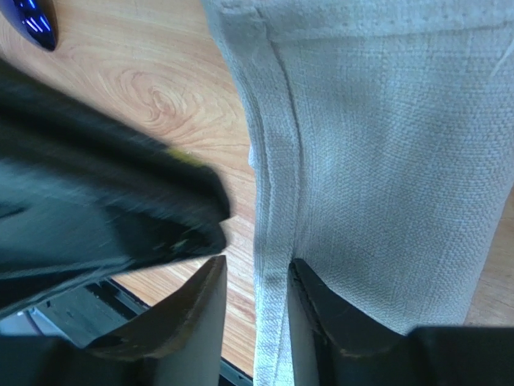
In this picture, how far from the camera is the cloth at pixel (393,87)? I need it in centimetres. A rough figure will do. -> Around 11 cm.
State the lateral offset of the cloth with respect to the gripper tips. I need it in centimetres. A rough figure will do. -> It comes to 4 cm to the right.
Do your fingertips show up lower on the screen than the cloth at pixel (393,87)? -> Yes.
